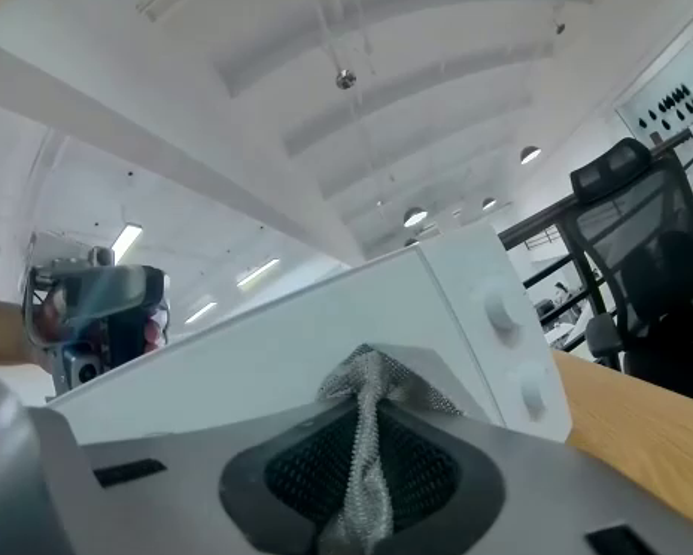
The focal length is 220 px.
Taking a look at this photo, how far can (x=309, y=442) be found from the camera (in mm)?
69

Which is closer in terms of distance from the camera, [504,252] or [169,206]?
[504,252]

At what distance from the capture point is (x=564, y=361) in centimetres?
25.8

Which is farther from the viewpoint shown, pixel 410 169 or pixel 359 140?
pixel 410 169

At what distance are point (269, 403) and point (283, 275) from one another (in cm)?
595.1

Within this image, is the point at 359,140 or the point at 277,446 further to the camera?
the point at 359,140

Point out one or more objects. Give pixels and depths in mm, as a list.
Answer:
- grey cloth (367,431): 92 mm

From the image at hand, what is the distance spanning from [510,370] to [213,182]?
5.705ft

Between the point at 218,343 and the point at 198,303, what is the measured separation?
6.85 meters

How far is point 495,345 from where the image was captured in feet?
0.46

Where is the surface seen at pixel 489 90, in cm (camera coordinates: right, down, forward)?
(255.4, -358.1, 303.1)

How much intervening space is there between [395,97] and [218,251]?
451.0 centimetres

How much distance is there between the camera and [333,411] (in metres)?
0.09

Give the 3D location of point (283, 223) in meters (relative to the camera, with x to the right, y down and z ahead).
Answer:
(-0.659, -0.569, 2.323)

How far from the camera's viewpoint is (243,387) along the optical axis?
0.320 feet

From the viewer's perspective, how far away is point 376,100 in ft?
9.50

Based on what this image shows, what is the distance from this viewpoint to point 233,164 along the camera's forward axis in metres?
1.57

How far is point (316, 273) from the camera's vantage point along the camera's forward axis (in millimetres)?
5744
